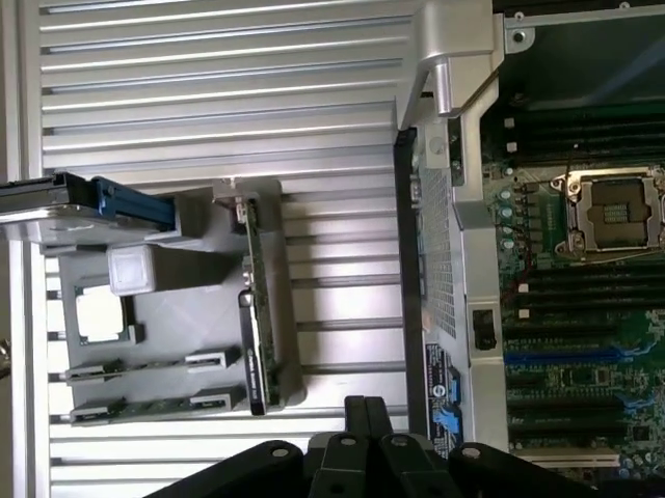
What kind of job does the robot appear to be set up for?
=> assembling or disassembling a computer
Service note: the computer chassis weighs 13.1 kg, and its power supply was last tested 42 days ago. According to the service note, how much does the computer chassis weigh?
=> 13.1 kg
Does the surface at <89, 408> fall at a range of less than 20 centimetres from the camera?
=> No.
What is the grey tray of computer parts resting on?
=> a ridged, silvery metal surface
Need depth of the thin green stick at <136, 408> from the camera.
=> 36.6 centimetres.
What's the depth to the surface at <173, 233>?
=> 34.3 centimetres.
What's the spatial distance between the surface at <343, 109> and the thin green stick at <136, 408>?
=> 33.3 centimetres.
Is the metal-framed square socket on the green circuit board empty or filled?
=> The socket is empty.
